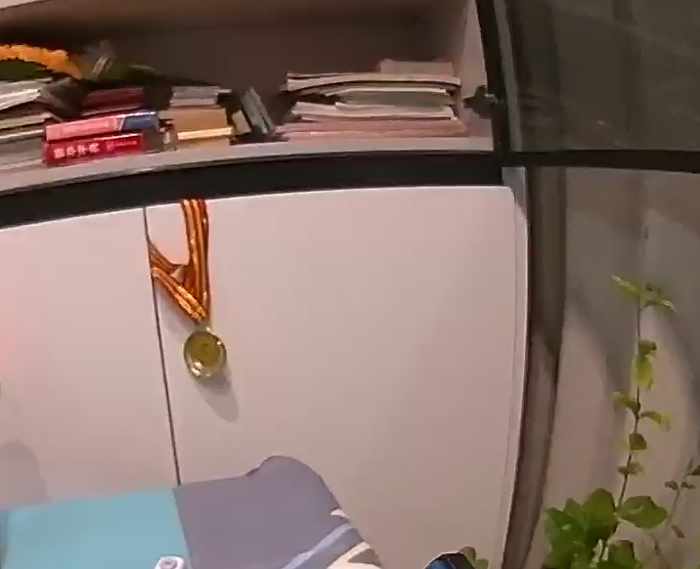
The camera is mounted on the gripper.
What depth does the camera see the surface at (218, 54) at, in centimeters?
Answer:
98.9 centimeters.
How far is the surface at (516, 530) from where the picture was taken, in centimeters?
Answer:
Approximately 97.8 centimeters.
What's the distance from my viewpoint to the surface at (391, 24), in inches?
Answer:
The camera is 41.9 inches from the surface at (391, 24).
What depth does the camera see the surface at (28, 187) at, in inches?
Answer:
I'd say 27.6 inches.
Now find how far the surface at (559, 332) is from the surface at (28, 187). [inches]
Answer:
31.8 inches
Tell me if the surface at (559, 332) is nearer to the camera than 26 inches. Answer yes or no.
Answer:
No
